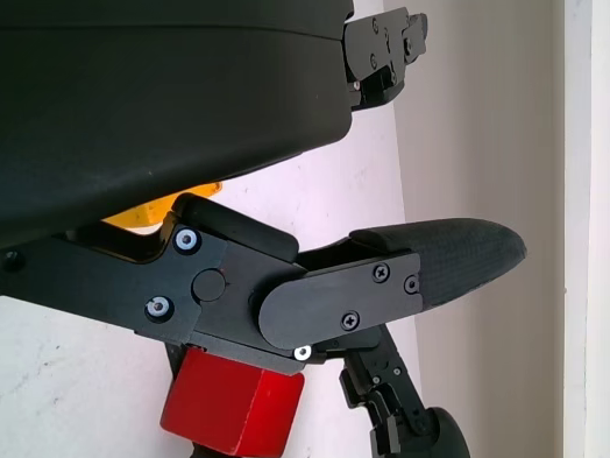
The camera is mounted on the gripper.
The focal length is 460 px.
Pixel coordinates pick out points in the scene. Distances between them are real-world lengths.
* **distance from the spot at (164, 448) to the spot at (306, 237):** 19 cm
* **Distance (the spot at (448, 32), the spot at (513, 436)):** 55 cm
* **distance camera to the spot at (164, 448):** 21 cm
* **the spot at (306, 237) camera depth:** 36 cm
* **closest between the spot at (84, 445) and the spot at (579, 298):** the spot at (84, 445)
